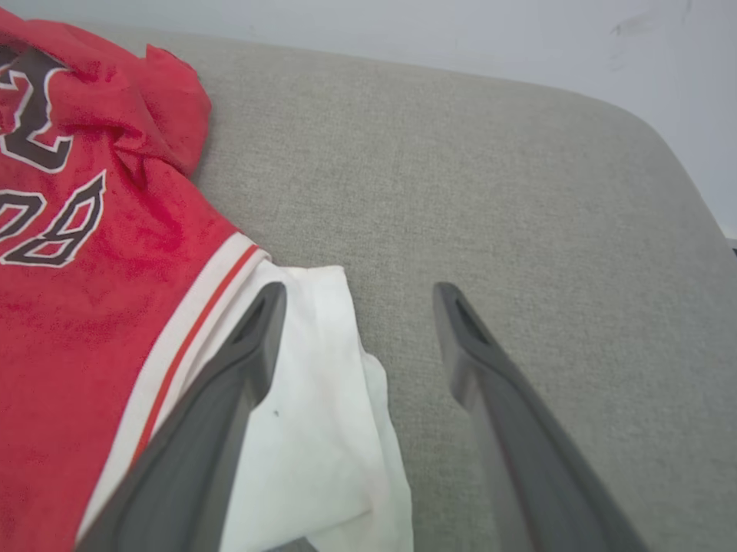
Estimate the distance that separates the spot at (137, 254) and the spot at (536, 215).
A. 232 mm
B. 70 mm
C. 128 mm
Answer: A.
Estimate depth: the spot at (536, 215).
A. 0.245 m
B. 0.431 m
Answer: A.
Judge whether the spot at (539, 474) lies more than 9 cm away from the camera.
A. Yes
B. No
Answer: B.
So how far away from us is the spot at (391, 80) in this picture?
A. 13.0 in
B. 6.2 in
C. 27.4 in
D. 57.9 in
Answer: A.
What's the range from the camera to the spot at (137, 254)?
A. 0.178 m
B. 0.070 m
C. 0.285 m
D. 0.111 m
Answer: A.
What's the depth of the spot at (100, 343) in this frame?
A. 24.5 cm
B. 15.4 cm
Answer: B.
